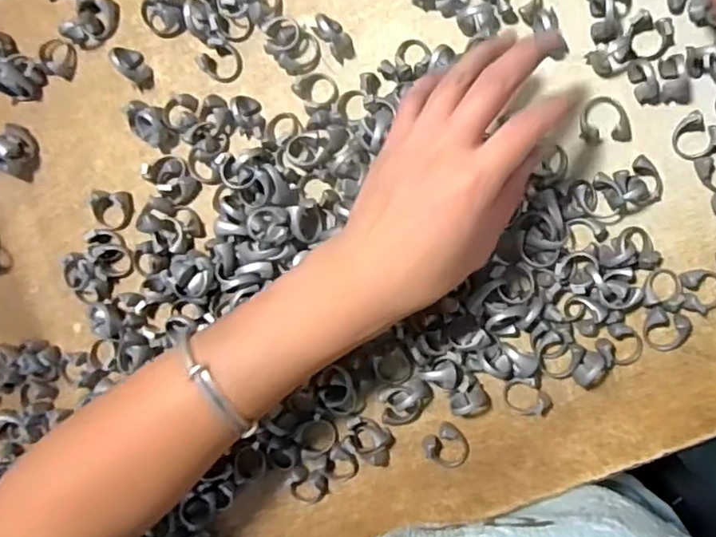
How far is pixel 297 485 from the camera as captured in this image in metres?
0.385

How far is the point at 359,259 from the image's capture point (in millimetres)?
288

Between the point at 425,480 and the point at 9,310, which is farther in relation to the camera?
the point at 9,310

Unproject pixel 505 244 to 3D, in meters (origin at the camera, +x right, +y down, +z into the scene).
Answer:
(0.084, -0.014, 0.344)

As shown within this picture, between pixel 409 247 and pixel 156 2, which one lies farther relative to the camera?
pixel 156 2

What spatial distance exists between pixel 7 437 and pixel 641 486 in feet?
1.532

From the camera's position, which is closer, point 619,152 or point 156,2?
point 619,152

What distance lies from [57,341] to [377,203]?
0.256 m

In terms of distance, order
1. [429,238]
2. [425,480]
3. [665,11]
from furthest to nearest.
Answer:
[425,480] → [665,11] → [429,238]

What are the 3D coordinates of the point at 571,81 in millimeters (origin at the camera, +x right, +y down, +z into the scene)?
(122, -106, 339)

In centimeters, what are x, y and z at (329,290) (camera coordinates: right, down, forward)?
(-1.3, 1.0, 29.5)

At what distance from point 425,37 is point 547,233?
0.135m

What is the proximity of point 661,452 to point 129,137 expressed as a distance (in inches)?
14.75

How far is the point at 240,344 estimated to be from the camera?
0.303 m

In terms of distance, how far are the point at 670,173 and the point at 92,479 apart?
13.02 inches

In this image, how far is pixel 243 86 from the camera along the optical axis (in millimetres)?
382

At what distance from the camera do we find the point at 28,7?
0.413m

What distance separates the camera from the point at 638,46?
329 mm

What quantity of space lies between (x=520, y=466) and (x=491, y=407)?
39mm

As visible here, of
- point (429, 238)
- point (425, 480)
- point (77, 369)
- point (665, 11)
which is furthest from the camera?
point (77, 369)

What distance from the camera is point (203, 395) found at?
29.7 cm

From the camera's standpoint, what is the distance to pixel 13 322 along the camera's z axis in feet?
1.418

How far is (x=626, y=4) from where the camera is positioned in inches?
12.90
